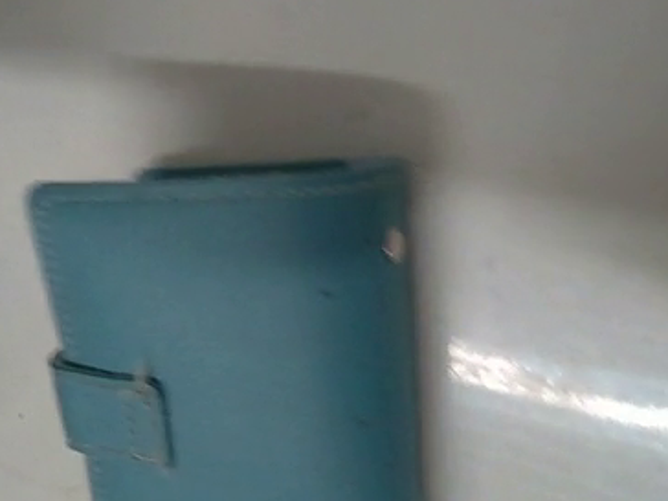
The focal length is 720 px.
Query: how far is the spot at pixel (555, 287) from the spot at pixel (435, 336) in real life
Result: In the real scene, the spot at pixel (435, 336) and the spot at pixel (555, 287) are separated by 2.7 cm, point to point.
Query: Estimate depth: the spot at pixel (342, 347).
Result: The spot at pixel (342, 347) is at a depth of 13.8 cm.
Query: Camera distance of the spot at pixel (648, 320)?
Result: The z-distance from the camera to the spot at pixel (648, 320) is 13.3 cm.
